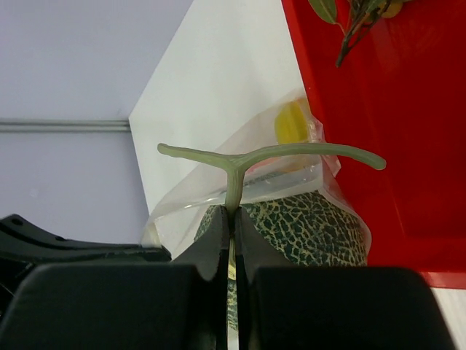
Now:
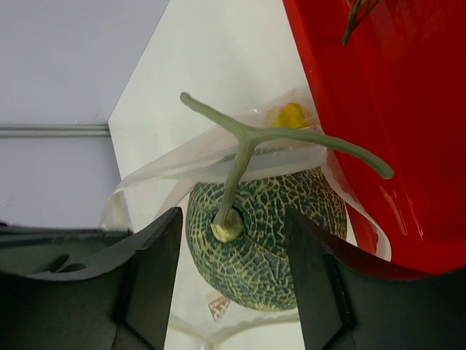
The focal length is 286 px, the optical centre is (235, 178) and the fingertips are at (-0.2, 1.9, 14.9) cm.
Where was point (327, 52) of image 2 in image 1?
[324, 70]
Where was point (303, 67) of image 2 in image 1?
[303, 83]
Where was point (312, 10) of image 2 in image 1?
[312, 32]
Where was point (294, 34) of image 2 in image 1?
[295, 50]
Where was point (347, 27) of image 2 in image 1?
[340, 52]
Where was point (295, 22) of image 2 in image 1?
[297, 39]
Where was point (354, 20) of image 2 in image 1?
[346, 47]
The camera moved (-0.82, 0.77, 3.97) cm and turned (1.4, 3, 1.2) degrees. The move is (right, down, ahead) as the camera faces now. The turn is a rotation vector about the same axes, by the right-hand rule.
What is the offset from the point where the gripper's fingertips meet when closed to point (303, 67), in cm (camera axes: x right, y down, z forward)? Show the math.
Match in image 1: (303, 83)
Lens distortion: small
Corrected for the turn = (303, 83) rotated by (-1.4, -3, -1.2) degrees = (285, 90)
Disparity in y = 90 − 67 = 23 px
Pixels from centre = 90 − 178 = -88 px
Depth = (focal length × move down − pixels from centre × move ahead) / disparity = (286 × 0.77 − (-88) × 3.97) / 23 = (220.22 − (-349.36)) / 23 = 569.58 / 23 = 24.8 cm
Right of the camera = (x − centre x) × depth / focal length = (303 − 235) × 24.8 / 286 = 5.9 cm
Down from the camera = (y − centre y) × depth / focal length = (67 − 178) × 24.8 / 286 = -9.6 cm
Offset = (right, down, depth) − fingertips = (5.9, -9.6, 24.8) − (-0.2, 1.9, 14.9) = (6.1, -11.5, 9.9) cm
Would the fingertips close on that exact spot? no
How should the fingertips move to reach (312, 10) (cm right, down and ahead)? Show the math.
Match in image 1: (312, 32)
Lens distortion: small
Corrected for the turn = (312, 32) rotated by (-1.4, -3, -1.2) degrees = (292, 41)
Disparity in y = 41 − 10 = 31 px
Pixels from centre = 41 − 178 = -137 px
Depth = (focal length × move down − pixels from centre × move ahead) / disparity = (286 × 0.77 − (-137) × 3.97) / 31 = (220.22 − (-543.89)) / 31 = 764.11 / 31 = 24.6 cm
Right of the camera ≈ 6.6 cm
Down from the camera ≈ -14.6 cm
Offset = (right, down, depth) − fingertips = (6.6, -14.6, 24.6) − (-0.2, 1.9, 14.9) = (6.8, -16.5, 9.7) cm
Would the fingertips close on that exact spot? no
